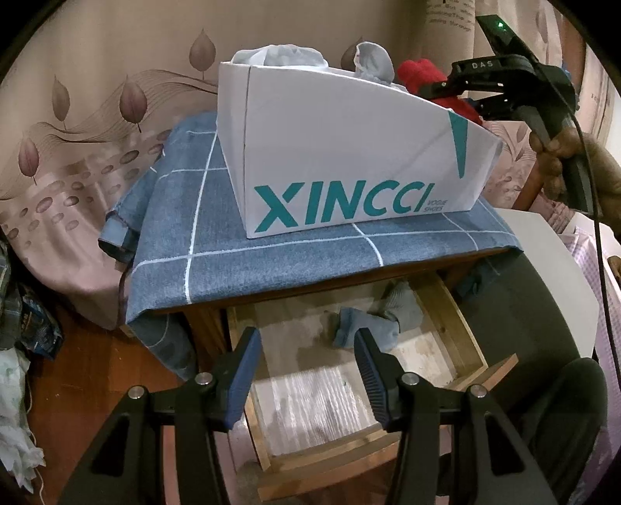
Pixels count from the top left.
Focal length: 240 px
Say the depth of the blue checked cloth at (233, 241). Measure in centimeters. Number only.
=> 16.1
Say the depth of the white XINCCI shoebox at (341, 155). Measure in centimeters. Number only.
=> 13.7
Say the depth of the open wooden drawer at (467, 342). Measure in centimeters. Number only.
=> 32.3
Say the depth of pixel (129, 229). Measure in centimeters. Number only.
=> 34.1
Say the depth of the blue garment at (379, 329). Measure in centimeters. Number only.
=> 34.5
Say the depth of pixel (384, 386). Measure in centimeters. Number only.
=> 7.4
